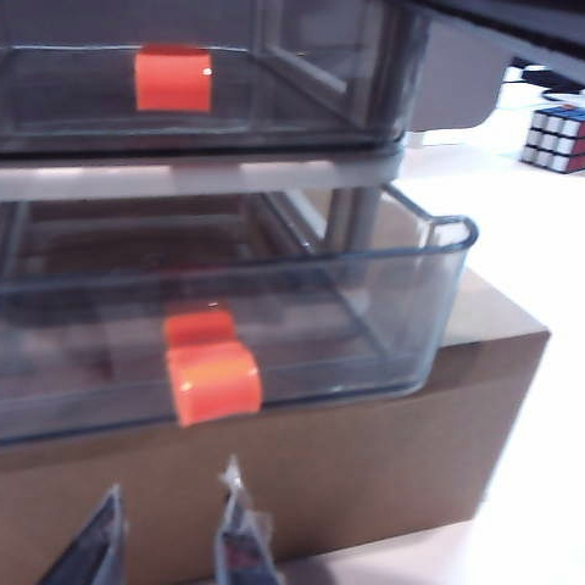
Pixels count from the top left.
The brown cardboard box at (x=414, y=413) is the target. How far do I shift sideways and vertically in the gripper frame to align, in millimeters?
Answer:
68mm right and 39mm down
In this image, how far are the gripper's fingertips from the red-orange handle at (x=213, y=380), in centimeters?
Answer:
approx. 2.9cm
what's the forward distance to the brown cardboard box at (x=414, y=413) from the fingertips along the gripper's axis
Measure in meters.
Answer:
approx. 0.071m
